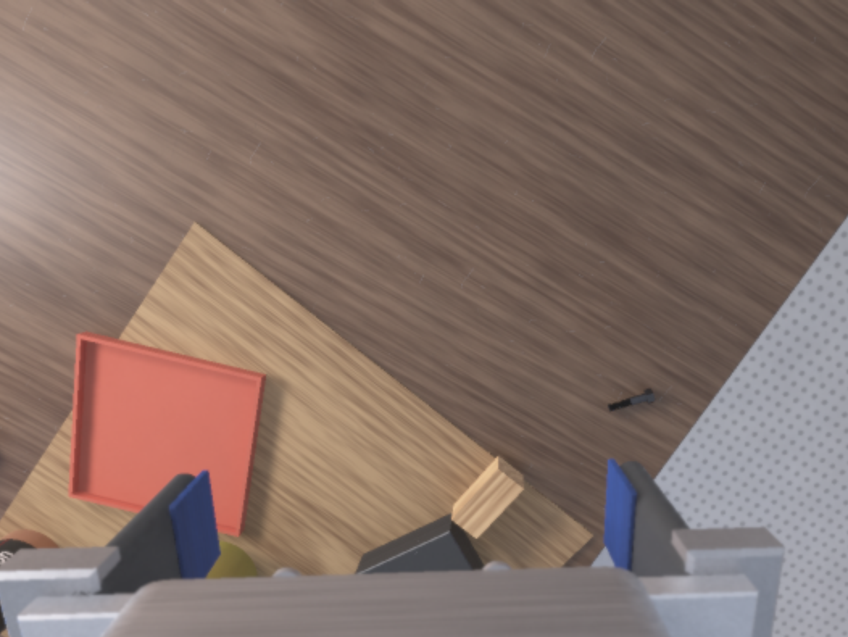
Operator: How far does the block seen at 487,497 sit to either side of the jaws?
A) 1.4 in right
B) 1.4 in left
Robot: A) 1.4 in right
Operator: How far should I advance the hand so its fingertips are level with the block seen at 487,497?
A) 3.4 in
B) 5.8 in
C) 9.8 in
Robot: C) 9.8 in
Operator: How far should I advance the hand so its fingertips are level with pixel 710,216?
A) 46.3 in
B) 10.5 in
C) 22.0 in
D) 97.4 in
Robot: B) 10.5 in
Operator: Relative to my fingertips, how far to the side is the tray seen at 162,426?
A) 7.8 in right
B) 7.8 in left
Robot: B) 7.8 in left
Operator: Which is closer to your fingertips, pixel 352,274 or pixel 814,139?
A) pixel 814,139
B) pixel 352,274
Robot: B) pixel 352,274
